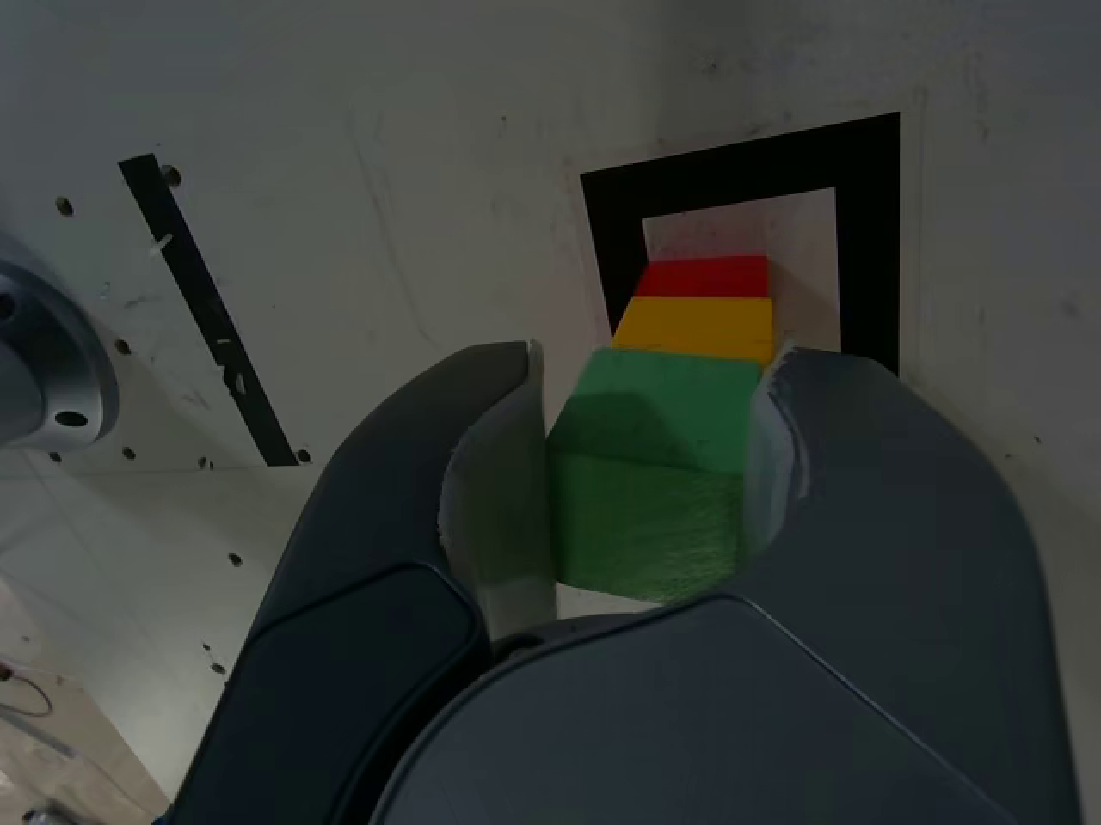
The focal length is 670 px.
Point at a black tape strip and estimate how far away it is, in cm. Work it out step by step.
Pixel: (166, 222)
Endpoints: (136, 159), (284, 465)
Apparent span = √((284 − 136)² + (465 − 159)²) = 340 px
Physical span ≈ 14.9 cm
Depth = focal length × physical span ÷ apparent span = 670 × 14.9 ÷ 340 = 29.4 cm
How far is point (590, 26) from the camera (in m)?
0.20
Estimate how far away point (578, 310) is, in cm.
25.2
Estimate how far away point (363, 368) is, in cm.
29.3
